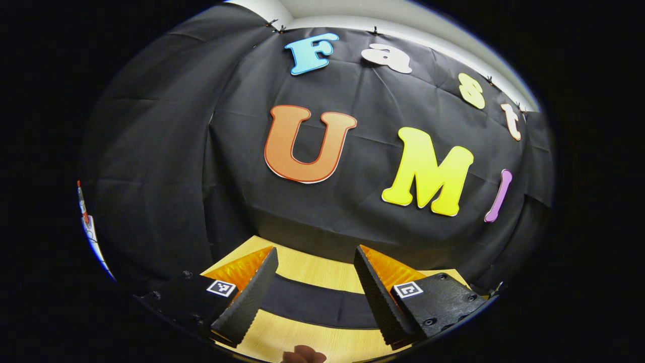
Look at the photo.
<question>Please tell me whether the jeans near x=318, y=305 or the black cloth wall near x=201, y=152 is farther from the camera.</question>
<answer>black cloth wall</answer>
<question>Kindly provide the distance between the jeans near x=318, y=305 and the table near x=313, y=269. (Unit: inches) Number only.</question>
<answer>7.4</answer>
<question>How far off is the spot at x=219, y=248 from whoever took this picture? (Unit: inches) Number only.</question>
<answer>24.9</answer>
<question>How far off is the table near x=313, y=269 from whoever took this picture? (Unit: inches) Number only.</question>
<answer>20.1</answer>
<question>At what distance from the camera does the spot at x=242, y=183 appear? (Unit: inches) Number only.</question>
<answer>21.9</answer>
